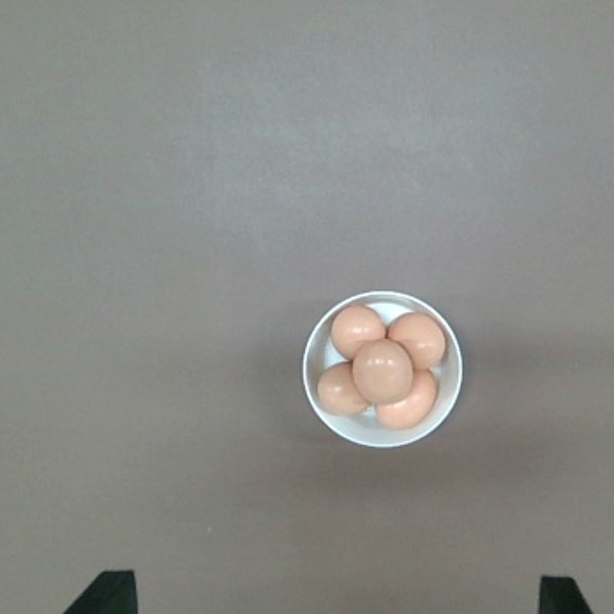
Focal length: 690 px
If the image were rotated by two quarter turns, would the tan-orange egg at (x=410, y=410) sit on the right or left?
Left.

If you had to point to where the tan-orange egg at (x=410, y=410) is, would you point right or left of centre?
Right.

